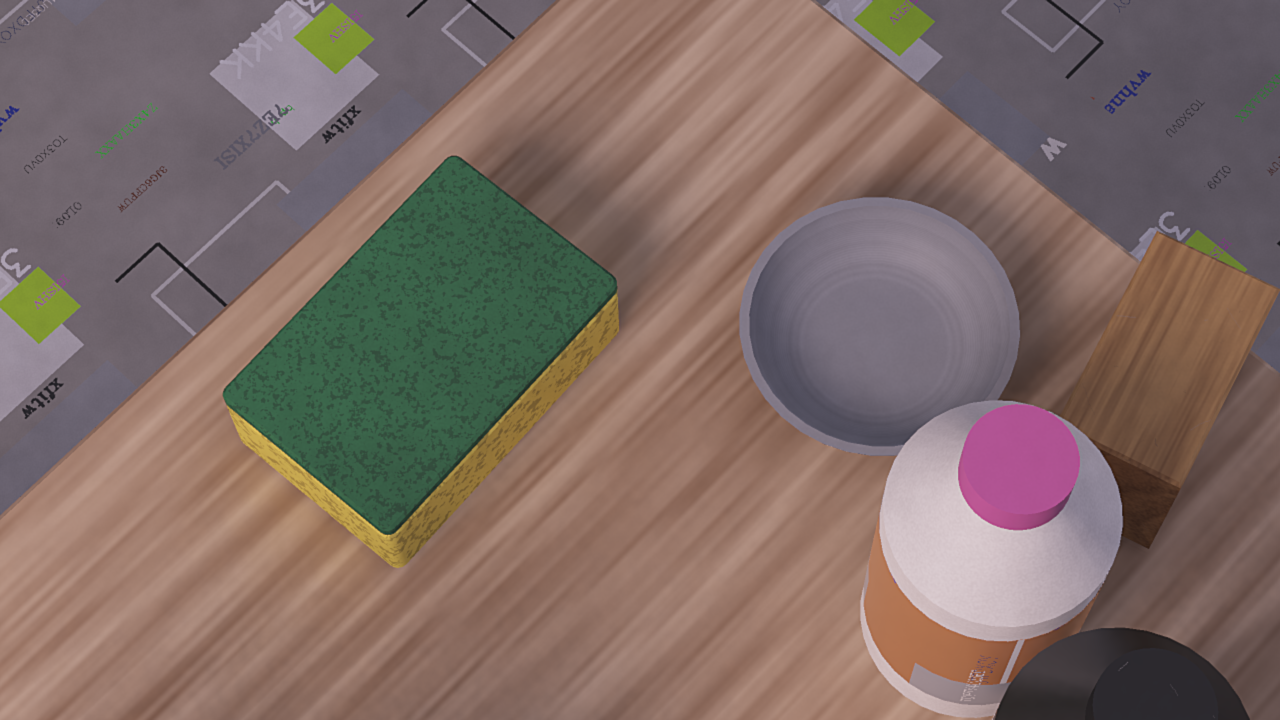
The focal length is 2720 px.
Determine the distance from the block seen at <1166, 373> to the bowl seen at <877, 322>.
Roughly 4.1 inches
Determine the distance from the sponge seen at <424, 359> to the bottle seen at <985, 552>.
Roughly 7.6 inches
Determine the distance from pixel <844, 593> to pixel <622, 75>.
Roughly 7.5 inches
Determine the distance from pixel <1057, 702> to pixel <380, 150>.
Roughly 44.4 inches
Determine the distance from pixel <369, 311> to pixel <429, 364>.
Roughly 1.0 inches
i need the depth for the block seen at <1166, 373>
Roughly 31.1 inches
